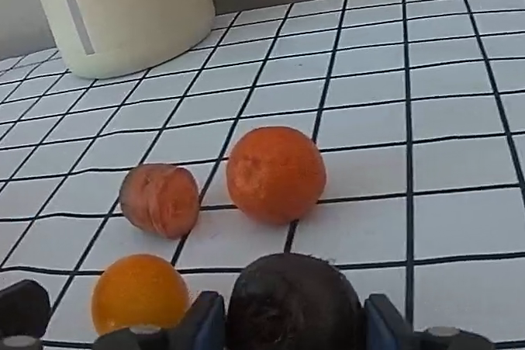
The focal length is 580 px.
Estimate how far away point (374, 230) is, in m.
0.222
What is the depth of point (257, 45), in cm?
41.4
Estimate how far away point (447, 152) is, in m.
0.255
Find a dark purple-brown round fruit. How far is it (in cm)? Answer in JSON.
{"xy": [294, 327], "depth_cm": 13.0}
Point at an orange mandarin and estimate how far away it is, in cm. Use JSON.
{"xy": [276, 175], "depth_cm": 21.9}
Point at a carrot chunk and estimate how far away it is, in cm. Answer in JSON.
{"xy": [162, 200], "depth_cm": 23.0}
